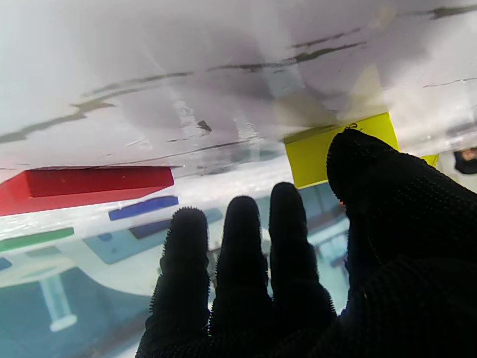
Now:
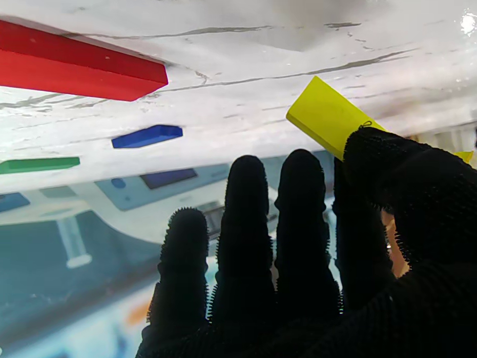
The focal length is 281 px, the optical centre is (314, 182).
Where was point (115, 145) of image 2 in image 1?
[111, 217]
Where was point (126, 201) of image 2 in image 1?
[112, 254]
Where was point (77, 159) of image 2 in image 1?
[71, 229]
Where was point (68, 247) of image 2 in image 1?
[52, 308]
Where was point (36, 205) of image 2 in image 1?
[18, 267]
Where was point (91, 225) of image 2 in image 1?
[76, 283]
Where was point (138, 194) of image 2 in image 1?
[125, 245]
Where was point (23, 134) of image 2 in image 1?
[26, 223]
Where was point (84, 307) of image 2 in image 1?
out of view
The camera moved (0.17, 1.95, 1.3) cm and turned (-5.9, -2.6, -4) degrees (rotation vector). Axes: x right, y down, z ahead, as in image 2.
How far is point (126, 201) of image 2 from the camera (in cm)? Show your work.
Match in image 1: (112, 254)
Lens distortion: small
Corrected for the turn = (112, 254) rotated by (5.9, 2.6, 4) degrees = (131, 209)
Shift in y = 209 - 201 = 8 px, too small to triangulate
Depth ≈ 61.8 cm
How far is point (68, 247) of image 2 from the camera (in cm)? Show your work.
Match in image 1: (52, 308)
Lens distortion: too large to triangulate
Depth ≈ 52.9 cm
